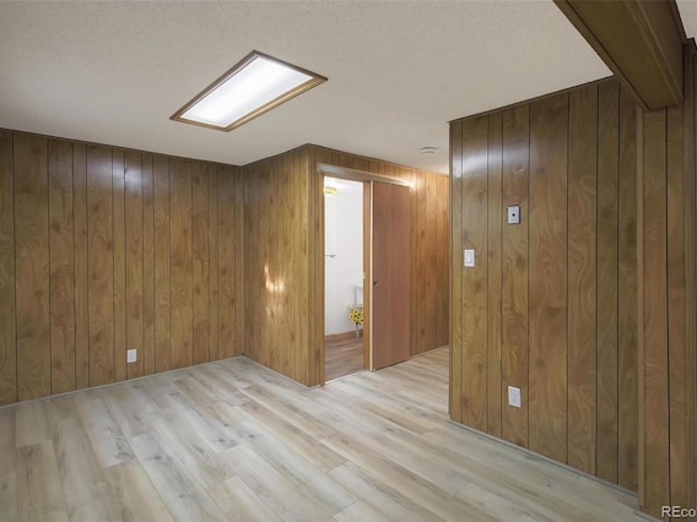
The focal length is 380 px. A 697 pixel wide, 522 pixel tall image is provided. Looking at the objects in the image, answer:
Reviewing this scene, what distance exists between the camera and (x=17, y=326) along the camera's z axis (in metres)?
3.26

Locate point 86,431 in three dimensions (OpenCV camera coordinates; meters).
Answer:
(-1.93, 1.26, 2.77)

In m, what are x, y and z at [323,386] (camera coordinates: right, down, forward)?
(-0.25, 1.24, 3.70)

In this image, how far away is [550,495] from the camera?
2.07 metres

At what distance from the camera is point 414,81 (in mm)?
2187

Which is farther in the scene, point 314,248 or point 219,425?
point 314,248

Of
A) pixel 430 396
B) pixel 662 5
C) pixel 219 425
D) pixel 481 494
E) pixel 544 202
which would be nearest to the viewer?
pixel 662 5

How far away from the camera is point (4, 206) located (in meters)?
3.19

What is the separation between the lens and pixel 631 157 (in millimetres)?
2103

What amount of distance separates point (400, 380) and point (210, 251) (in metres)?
2.61

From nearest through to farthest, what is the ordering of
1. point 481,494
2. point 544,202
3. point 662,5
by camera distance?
1. point 662,5
2. point 481,494
3. point 544,202

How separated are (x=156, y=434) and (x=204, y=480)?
79 cm

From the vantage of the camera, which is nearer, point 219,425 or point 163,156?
point 219,425

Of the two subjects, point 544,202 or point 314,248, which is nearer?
point 544,202

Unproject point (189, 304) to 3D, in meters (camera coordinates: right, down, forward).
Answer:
(-1.80, 0.49, 4.27)

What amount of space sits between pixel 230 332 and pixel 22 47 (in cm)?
340

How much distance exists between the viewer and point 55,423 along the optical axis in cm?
291

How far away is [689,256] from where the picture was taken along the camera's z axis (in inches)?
71.3

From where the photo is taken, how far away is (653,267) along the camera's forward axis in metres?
1.88

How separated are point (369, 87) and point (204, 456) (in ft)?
8.41

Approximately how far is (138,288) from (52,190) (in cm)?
116

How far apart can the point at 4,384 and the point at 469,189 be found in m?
4.17

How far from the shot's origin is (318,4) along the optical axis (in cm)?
148
